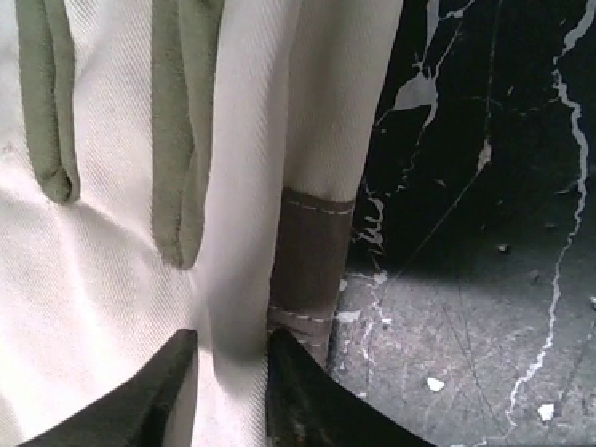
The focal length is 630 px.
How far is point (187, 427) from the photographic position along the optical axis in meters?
0.134

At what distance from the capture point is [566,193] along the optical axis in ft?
0.445

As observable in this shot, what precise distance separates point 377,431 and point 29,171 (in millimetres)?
109

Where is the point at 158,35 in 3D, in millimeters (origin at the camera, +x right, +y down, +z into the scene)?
(-29, -39, 131)

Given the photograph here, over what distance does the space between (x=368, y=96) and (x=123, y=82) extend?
5.3 centimetres

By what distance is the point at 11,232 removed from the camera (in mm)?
156

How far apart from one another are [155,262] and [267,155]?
4.4cm

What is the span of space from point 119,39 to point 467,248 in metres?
0.090

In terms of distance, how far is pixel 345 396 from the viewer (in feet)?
0.325

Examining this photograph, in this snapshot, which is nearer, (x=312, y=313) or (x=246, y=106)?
(x=246, y=106)

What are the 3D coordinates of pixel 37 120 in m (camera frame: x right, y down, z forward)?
(-0.061, -0.024, 0.144)

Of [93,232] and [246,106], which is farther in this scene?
[93,232]

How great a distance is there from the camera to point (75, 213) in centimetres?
14.9

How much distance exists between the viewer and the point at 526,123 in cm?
13.4

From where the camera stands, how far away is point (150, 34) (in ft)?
0.432

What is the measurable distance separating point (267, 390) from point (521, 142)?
0.251 feet

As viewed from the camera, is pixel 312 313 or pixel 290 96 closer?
pixel 290 96

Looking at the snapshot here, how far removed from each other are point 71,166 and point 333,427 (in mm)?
95

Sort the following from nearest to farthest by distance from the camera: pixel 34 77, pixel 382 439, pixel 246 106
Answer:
pixel 382 439, pixel 246 106, pixel 34 77

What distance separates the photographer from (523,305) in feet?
0.484

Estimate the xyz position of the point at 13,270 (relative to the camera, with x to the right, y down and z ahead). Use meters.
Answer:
(-0.075, 0.012, 0.158)

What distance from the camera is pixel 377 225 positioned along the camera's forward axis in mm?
153

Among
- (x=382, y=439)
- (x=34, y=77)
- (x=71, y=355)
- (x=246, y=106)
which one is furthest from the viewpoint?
(x=71, y=355)
